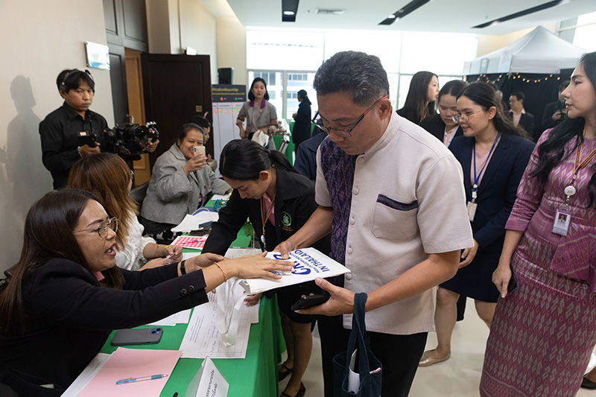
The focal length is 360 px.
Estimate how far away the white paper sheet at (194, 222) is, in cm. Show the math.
Edge pixels: (170, 230), (217, 220)
True size across the line of sight ≈ 31.5 cm
Apparent size = √((217 − 170)² + (230 − 220)²) = 48 px
Depth = focal length × true size / apparent size = 360 × 31.5 / 48 = 236.2 cm
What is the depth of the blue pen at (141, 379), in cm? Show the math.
Edge pixels: (115, 382), (167, 375)
True size across the line of sight ≈ 14.7 cm
Apparent size = √((167 − 115)² + (382 − 375)²) = 52 px
Depth = focal length × true size / apparent size = 360 × 14.7 / 52 = 101.8 cm
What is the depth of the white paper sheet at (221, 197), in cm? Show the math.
Edge pixels: (211, 198), (230, 196)
True size across the line of sight ≈ 16.8 cm
Apparent size = √((230 − 211)² + (198 − 196)²) = 19 px
Depth = focal length × true size / apparent size = 360 × 16.8 / 19 = 318.3 cm
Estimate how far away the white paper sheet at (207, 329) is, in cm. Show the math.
Edge pixels: (185, 330), (250, 330)
True size across the line of sight ≈ 21.7 cm
Apparent size = 250 − 185 = 65 px
Depth = focal length × true size / apparent size = 360 × 21.7 / 65 = 120.2 cm
